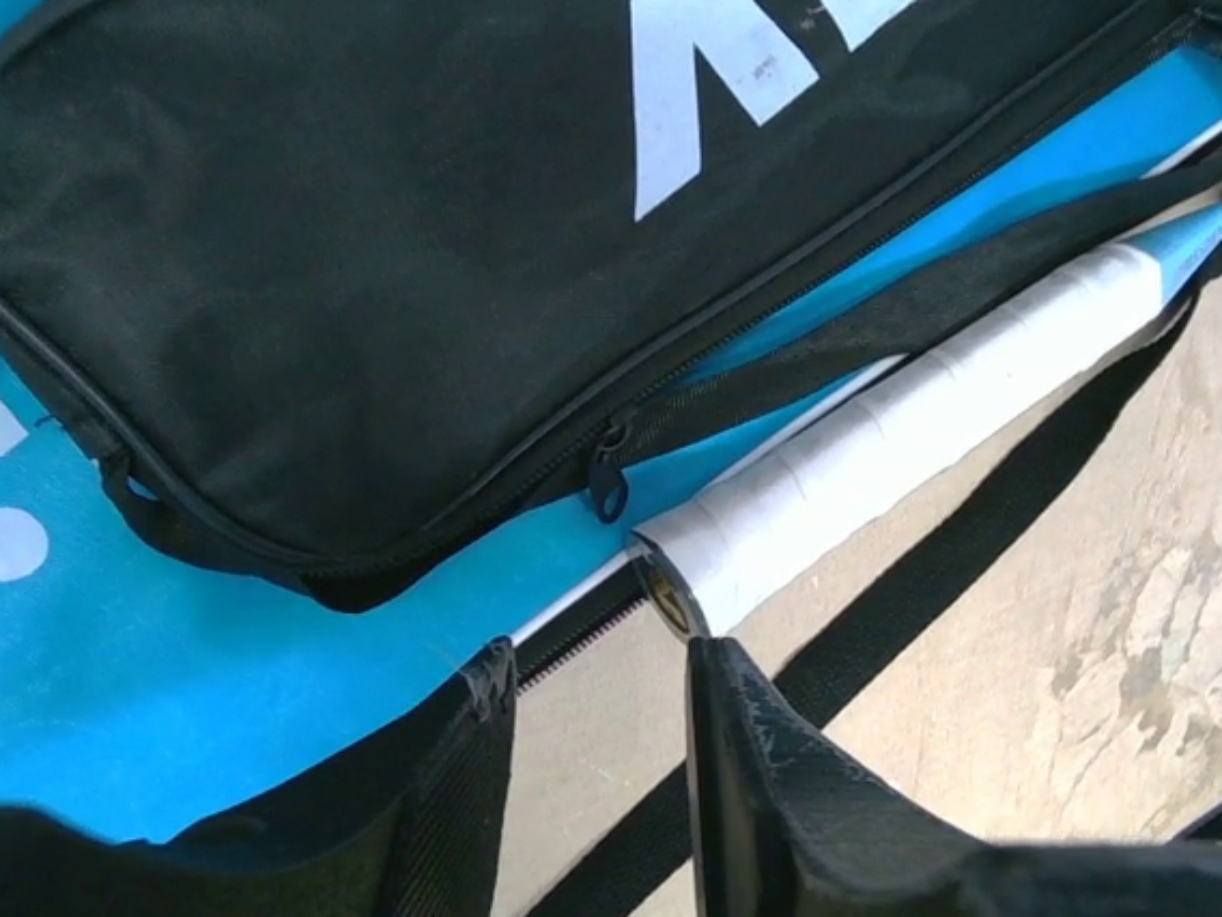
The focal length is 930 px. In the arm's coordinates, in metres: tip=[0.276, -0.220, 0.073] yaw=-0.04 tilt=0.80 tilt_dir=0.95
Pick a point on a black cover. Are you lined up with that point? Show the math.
Black cover: pixel (343, 244)
Going straight down, the gripper lands at: (507, 580)
Error right in the picture ≈ -0.035 m
Error up in the picture ≈ 0.064 m
Picture right, in the arm's axes = (cos(yaw), sin(yaw)) = (cos(-0.04), sin(-0.04)) = (0.999, -0.040)
Picture up, in the arm's axes = (-sin(yaw), cos(yaw)) = (0.040, 0.999)
Move = error right × picture right + error up × picture up = -0.035 × (0.999, -0.040) + 0.064 × (0.040, 0.999) = (-0.032, 0.065) m
New position = tip + move = (0.276, -0.220) + (-0.032, 0.065) = (0.244, -0.155) m
Distance to move = √((-0.032)² + 0.065²) = 0.072 m
Lined up (within 0.02 m)? 0.072 ≥ 0.02, so no
